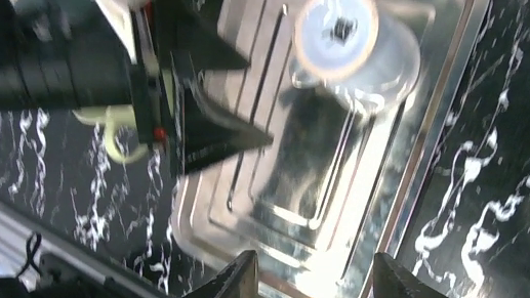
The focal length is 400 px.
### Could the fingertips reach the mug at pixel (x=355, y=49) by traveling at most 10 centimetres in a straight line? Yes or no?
No.

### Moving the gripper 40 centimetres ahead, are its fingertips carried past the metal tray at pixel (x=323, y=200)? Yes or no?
Yes.

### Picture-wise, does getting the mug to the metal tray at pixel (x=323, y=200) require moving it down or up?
Down.

